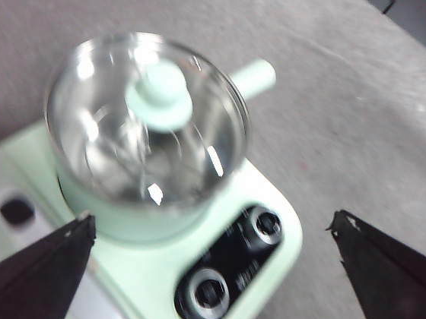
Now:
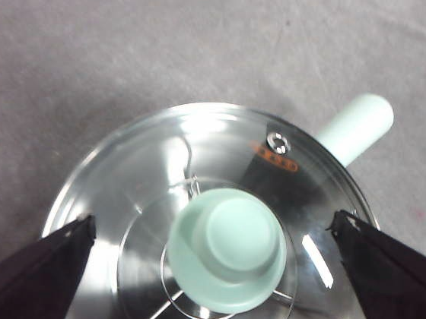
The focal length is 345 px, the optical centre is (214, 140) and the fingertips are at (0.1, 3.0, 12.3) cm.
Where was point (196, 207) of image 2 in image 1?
[144, 75]
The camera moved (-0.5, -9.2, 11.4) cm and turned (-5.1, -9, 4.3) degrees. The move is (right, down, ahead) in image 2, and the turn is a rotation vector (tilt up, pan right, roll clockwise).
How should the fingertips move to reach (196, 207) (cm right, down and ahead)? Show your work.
In image 1: (144, 75)
Lens distortion: small
Without the rotation = (144, 75) rotated by (5.1, 9, -4.3) degrees = (192, 48)
Shift in y = 48 - 207 = -159 px
Pixels from centre = 48 - 140 = -92 px
Depth = (focal length × move down - pixels from centre × move ahead) / shift = (345 × (-9.2) - (-92) × 11.4) / (-159) = (-3174 - (-1048.8)) / (-159) = -2125.2 / (-159) = 13.4 cm
Right of the camera = (x - centre x) × depth / focal length = (196 - 214) × 13.4 / 345 = -0.7 cm
Down from the camera = (y - centre y) × depth / focal length = (207 - 140) × 13.4 / 345 = 2.6 cm
Offset = (right, down, depth) - fingertips = (-0.7, 2.6, 13.4) - (0.1, 3.0, 12.3) = (-0.8, -0.4, 1.1) cm
Is that point where the fingertips would close? maybe
